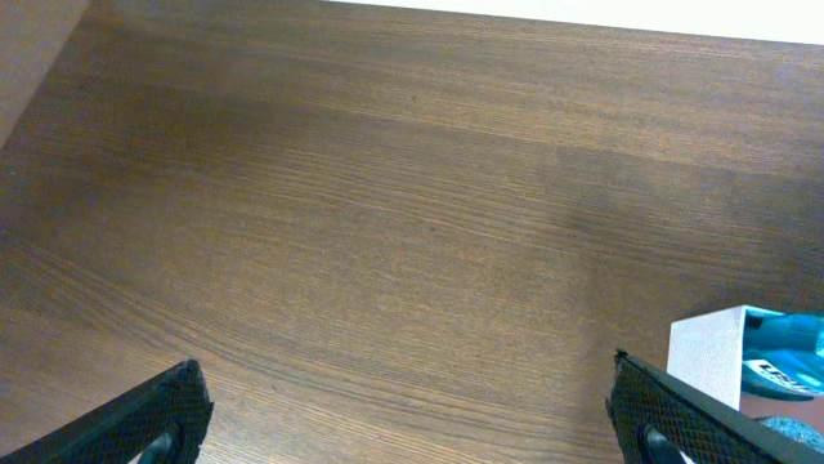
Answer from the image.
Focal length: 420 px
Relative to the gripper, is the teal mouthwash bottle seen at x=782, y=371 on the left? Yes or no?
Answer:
no
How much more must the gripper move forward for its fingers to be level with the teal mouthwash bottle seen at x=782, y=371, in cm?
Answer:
approximately 9.9 centimeters
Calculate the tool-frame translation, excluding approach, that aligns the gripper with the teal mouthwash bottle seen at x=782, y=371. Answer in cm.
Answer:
20.1 centimeters to the right, 9.5 centimeters down
